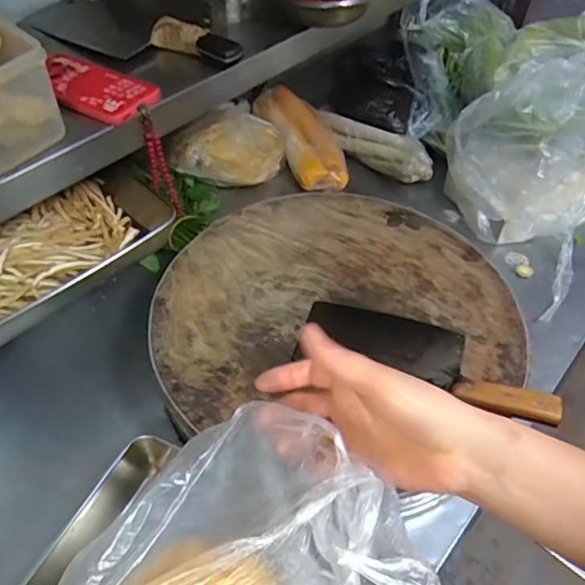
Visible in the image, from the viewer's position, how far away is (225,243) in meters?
0.767

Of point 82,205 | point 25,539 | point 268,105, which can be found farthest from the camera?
point 268,105

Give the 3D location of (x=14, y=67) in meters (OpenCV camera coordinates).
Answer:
(-0.244, -0.198, 0.483)

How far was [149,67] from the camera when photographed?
0.710 meters

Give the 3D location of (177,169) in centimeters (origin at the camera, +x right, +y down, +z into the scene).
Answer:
(-19.2, -20.6, 91.6)

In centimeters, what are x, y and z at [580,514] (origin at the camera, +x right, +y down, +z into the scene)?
(16.9, 13.1, 32.3)

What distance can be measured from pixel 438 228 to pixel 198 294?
357 millimetres

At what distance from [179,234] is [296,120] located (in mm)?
358

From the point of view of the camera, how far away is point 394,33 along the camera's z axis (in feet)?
3.793

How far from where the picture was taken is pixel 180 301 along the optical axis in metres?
0.693

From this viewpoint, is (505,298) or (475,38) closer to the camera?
(505,298)

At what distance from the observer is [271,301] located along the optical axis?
2.298 ft

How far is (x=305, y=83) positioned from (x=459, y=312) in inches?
24.52

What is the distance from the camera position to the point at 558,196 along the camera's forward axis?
33.62 inches

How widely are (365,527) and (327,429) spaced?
0.063 meters

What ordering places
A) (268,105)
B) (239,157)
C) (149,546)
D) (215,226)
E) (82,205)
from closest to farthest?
(149,546), (82,205), (215,226), (239,157), (268,105)

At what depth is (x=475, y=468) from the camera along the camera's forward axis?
1.095 ft

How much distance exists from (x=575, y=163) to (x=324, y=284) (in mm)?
456

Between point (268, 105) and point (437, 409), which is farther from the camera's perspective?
point (268, 105)

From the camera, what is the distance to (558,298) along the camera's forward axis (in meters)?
0.790

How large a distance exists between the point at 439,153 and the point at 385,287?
408 millimetres

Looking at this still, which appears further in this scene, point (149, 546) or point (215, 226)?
point (215, 226)

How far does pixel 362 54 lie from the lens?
3.634ft
